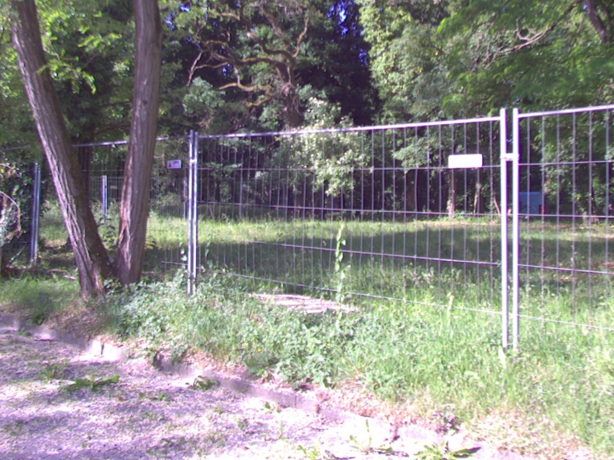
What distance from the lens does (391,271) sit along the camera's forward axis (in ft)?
29.4

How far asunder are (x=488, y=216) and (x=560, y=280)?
18080 millimetres

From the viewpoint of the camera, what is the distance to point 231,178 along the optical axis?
3254cm

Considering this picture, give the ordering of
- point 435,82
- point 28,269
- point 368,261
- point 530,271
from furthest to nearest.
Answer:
point 435,82, point 368,261, point 530,271, point 28,269

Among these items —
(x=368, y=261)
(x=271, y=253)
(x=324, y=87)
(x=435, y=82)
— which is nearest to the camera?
(x=368, y=261)

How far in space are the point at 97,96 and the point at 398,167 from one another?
1815cm

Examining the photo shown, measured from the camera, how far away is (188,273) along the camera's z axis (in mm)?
9131

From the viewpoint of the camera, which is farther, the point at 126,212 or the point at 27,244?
the point at 27,244

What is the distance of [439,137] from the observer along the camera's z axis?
2592cm

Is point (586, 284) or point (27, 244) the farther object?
point (27, 244)

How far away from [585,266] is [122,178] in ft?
24.0

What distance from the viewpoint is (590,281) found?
7952 mm

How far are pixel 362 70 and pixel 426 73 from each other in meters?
5.57

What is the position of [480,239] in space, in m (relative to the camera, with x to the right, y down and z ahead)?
(4.52, 0.24, 14.69)

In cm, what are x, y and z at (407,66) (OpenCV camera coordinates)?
(406, -645, 2251)

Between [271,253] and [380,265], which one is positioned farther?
[271,253]

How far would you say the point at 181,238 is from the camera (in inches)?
248

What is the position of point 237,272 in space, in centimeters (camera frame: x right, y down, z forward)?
(-108, 63, 894)

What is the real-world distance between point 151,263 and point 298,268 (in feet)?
11.4

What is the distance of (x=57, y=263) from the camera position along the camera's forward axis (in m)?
9.25

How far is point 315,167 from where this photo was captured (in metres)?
23.9

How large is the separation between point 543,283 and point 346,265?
2.87 metres

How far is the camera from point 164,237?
660 inches
